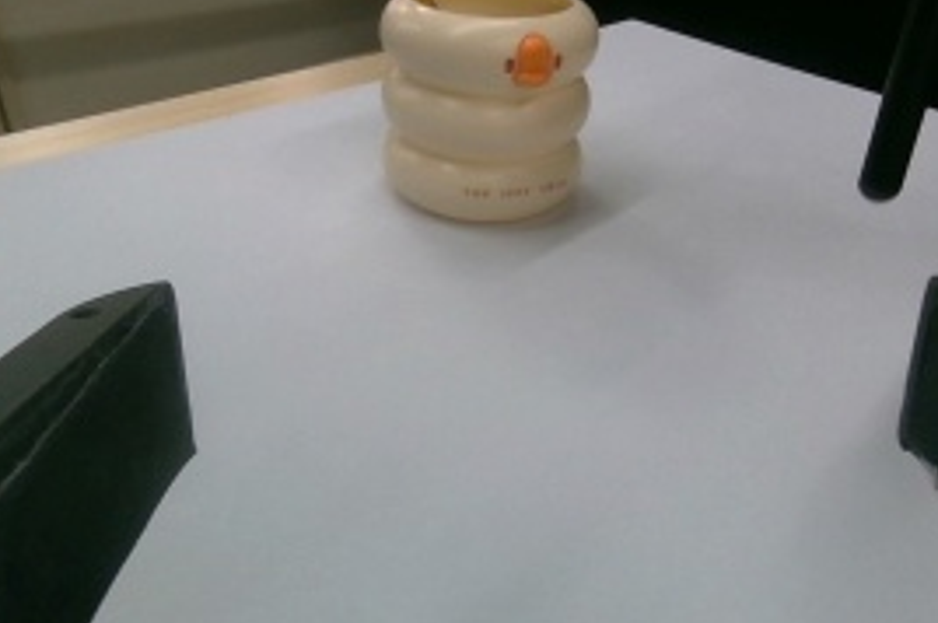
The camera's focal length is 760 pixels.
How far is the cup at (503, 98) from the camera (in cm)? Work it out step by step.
Physical size ≈ 9.8 cm
Endpoints: (383, 98), (589, 98)
Apparent size = 589 - 383 = 206 px
Depth = focal length · physical size / apparent size = 760 · 9.8 / 206 = 36.2 cm
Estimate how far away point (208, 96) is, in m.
0.558
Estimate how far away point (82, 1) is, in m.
1.418
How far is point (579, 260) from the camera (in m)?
0.349
